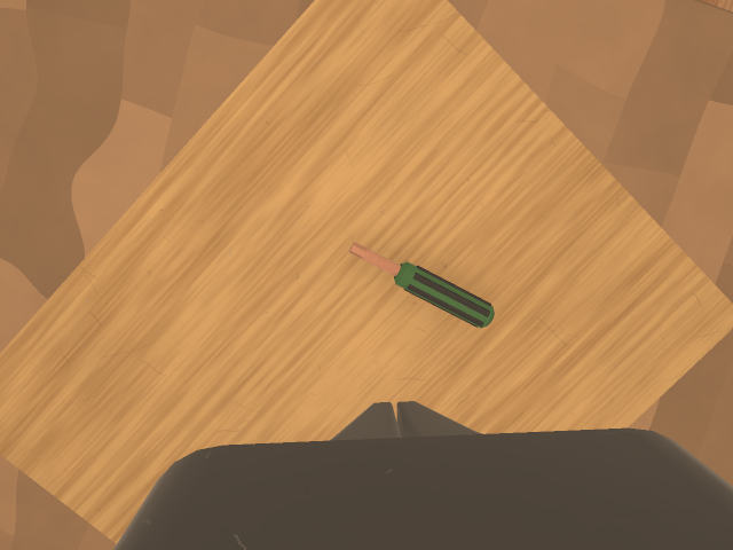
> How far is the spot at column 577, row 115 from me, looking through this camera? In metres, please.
0.389 m
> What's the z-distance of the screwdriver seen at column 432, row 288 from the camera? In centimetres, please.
38.6 cm
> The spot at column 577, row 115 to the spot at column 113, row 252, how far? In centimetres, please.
33.3 cm
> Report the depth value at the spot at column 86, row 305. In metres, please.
0.398 m
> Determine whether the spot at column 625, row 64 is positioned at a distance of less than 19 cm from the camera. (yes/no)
No
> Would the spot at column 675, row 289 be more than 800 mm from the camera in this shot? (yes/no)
No
